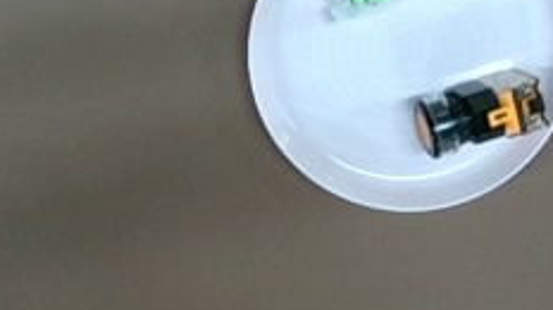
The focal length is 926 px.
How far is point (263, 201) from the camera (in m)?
0.56
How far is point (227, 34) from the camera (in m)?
0.54
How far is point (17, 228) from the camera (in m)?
0.56
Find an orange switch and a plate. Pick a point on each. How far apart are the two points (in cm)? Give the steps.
Orange switch: at (482, 117), depth ~ 50.9 cm
Plate: at (315, 96), depth ~ 54.3 cm
Gap in the image plane ~ 9.1 cm
Depth gap = 54.3 - 50.9 = 3.4 cm
Distance = sqrt(gap in the image plane**2 + depth gap**2) = sqrt(9.1**2 + 3.4**2) = 9.7 cm
